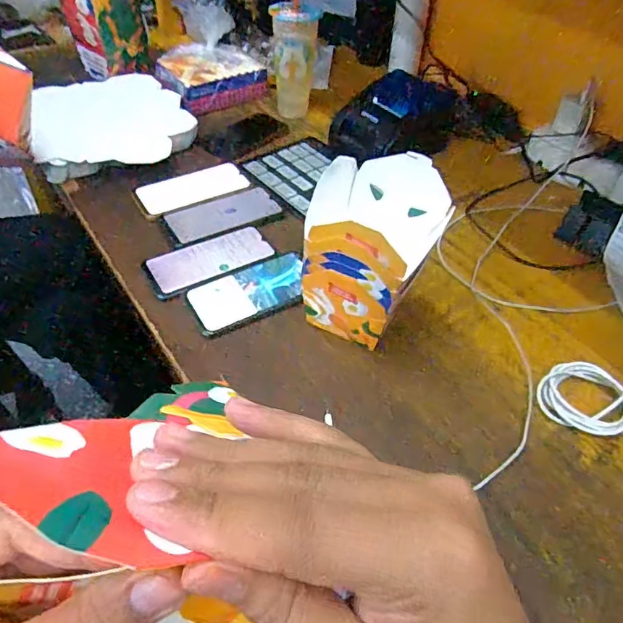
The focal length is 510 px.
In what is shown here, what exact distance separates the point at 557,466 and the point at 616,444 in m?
0.067

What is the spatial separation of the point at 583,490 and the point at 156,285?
1.680ft

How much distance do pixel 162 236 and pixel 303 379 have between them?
0.289 metres

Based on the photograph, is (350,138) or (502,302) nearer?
(502,302)

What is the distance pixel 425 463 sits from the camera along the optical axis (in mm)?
507

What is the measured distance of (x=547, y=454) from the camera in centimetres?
52.0

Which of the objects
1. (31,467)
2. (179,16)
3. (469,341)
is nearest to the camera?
(31,467)

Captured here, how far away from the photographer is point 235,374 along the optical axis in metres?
0.554

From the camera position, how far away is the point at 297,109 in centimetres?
94.0

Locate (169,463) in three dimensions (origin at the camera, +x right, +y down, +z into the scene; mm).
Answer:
(-48, 51, 171)

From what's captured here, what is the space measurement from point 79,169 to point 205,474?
0.725m

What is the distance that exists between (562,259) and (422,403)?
1.109ft

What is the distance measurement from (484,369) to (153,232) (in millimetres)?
460

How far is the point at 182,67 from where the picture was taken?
931mm

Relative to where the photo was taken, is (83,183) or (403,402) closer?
(403,402)

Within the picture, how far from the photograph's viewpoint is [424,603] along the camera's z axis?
0.147m

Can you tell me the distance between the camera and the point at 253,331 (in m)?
0.592

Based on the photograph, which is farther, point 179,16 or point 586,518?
point 179,16

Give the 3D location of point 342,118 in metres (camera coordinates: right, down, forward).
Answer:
(0.051, -0.321, 0.851)

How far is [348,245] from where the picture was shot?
46.8 centimetres

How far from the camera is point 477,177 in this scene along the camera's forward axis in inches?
33.88

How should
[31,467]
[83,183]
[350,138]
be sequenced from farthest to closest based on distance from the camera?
1. [350,138]
2. [83,183]
3. [31,467]

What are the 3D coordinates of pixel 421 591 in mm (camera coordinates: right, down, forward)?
(32, 80, 147)
